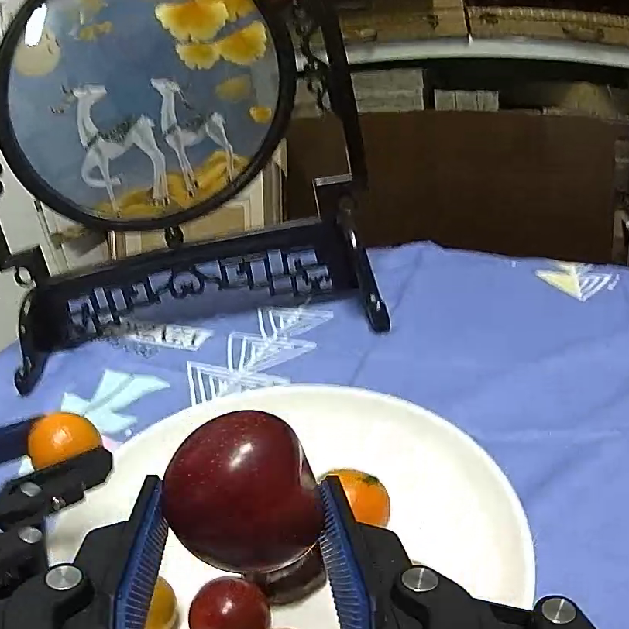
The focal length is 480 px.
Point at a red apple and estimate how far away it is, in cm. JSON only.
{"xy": [242, 487], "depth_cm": 10.0}
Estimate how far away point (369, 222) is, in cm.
111.7
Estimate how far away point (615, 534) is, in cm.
19.4
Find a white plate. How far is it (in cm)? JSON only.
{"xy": [473, 461], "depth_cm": 24.0}
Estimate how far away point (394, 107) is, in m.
0.991
